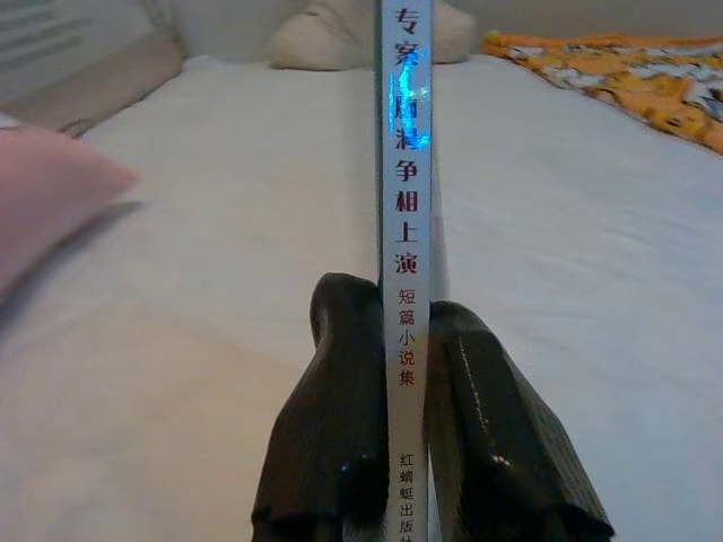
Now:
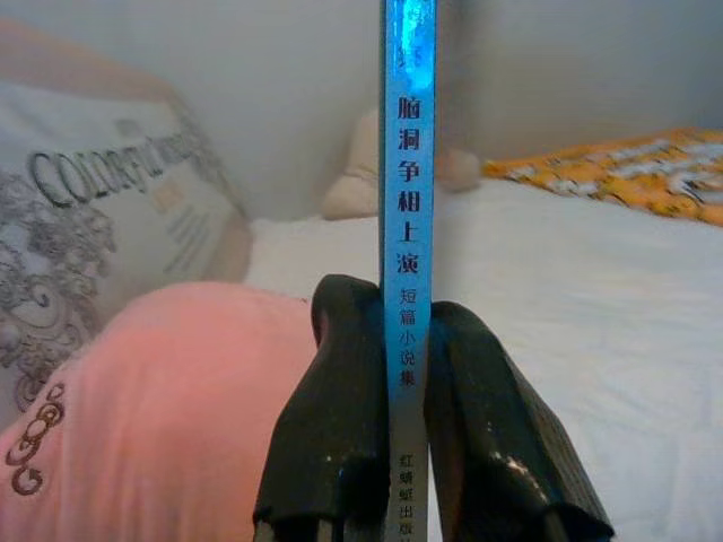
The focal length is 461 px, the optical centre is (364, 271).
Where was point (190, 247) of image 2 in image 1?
[11, 50]
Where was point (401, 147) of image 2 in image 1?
moved
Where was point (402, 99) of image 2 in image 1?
moved
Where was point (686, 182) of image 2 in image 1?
[712, 91]
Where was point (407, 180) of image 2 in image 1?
moved
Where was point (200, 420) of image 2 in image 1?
out of view
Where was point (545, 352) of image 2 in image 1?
hidden
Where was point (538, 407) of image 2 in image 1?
on the gripper
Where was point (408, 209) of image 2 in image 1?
moved
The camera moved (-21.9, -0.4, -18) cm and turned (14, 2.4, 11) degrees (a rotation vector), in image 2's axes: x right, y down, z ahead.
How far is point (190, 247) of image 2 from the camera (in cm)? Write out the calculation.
Match in image 1: (11, 50)
Lens distortion: small
With the camera's turn undone = (11, 50) rotated by (-14, -2.4, -11) degrees = (-21, 239)
Disparity in x = -21 - 190 = -211 px
Pixels from centre = -21 - 364 = -385 px
Depth = (focal length · move right - pixels from centre · move ahead) / disparity = (461 · (-21.9) - (-385) · (-18)) / (-211) = (-10095.9 - 6930) / (-211) = -17025.9 / (-211) = 80.7 cm
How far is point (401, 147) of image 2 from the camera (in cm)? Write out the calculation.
Match in image 1: it moved, so can't triangulate
Estimated depth ≈ 7.5 cm
